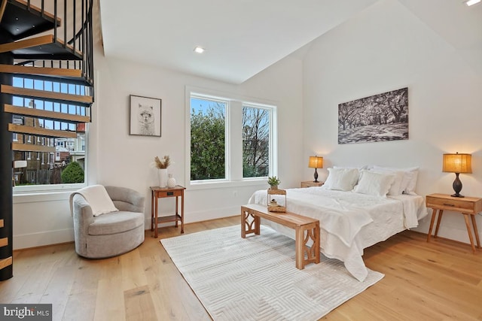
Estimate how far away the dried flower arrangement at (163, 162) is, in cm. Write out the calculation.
Edges: (154, 162), (170, 162)
Physical span ≈ 26.5 cm
Apparent span = 170 - 154 = 16 px
Focal length ≈ 220 px
Depth = focal length * physical span / apparent span = 220 * 26.5 / 16 = 364.4 cm
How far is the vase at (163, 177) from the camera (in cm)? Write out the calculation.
Edges: (162, 168), (163, 187)
Physical span ≈ 31.0 cm
Apparent span = sqrt((163 - 162)^2 + (187 - 168)^2) = 19 px
Depth = focal length * physical span / apparent span = 220 * 31.0 / 19 = 358.9 cm
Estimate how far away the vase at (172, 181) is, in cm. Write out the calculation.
Edges: (171, 174), (171, 188)
Physical span ≈ 22.8 cm
Apparent span = 188 - 174 = 14 px
Depth = focal length * physical span / apparent span = 220 * 22.8 / 14 = 358.3 cm
